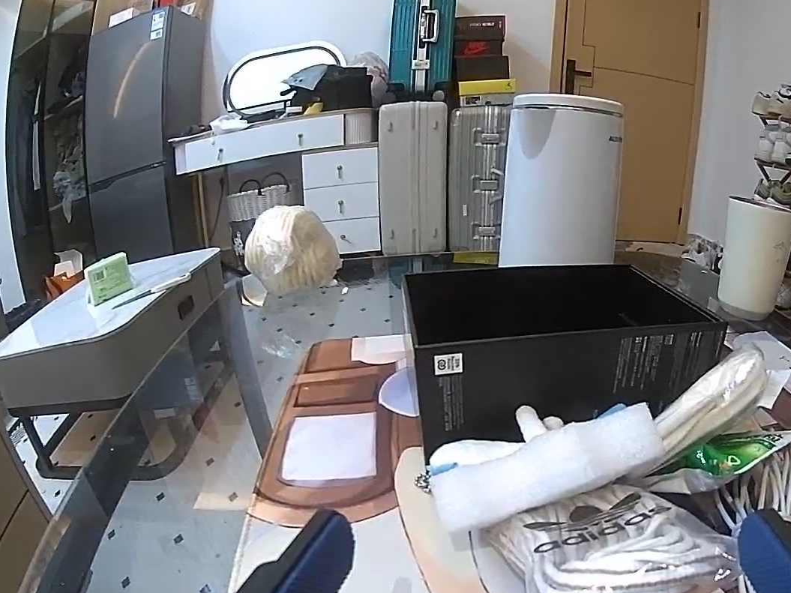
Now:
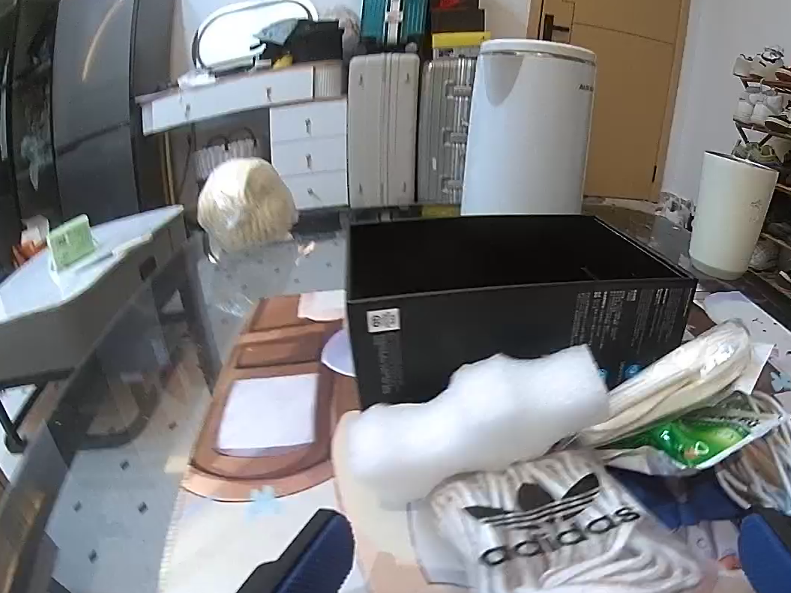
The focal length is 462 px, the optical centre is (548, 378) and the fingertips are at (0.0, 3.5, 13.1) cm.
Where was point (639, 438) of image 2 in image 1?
[677, 463]
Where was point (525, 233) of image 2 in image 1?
[571, 284]
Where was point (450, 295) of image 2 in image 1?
[507, 342]
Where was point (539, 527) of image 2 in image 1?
[586, 529]
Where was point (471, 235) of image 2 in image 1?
[521, 285]
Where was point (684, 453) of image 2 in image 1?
[719, 466]
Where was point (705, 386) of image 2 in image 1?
[729, 407]
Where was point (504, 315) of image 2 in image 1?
[555, 360]
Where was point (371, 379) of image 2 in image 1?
[435, 418]
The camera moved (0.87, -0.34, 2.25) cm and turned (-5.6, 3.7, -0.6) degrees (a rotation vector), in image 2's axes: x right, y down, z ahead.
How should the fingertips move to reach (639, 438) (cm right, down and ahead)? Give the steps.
In image 1: (677, 463)
Lens distortion: too large to triangulate
Depth by eye ≈ 18.1 cm
Right of the camera = (x - centre x) × depth / focal length = (639 - 548) × 18.1 / 462 = 3.6 cm
Down from the camera = (y - centre y) × depth / focal length = (438 - 378) × 18.1 / 462 = 2.4 cm
From the fingertips = (right, down, depth) - fingertips = (3.6, 2.4, 18.1) - (0.0, 3.5, 13.1) = (3.6, -1.1, 5.0) cm
If I closed now, would that point be between the fingertips? no
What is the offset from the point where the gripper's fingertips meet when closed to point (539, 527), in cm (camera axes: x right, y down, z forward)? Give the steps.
In image 1: (586, 529)
Lens distortion: too large to triangulate
Depth by eye ≈ 12.9 cm
Right of the camera = (x - centre x) × depth / focal length = (539 - 548) × 12.9 / 462 = -0.3 cm
Down from the camera = (y - centre y) × depth / focal length = (527 - 378) × 12.9 / 462 = 4.2 cm
From the fingertips = (right, down, depth) - fingertips = (-0.3, 4.2, 12.9) - (0.0, 3.5, 13.1) = (-0.3, 0.7, -0.2) cm
If I closed now, would that point be between the fingertips? yes
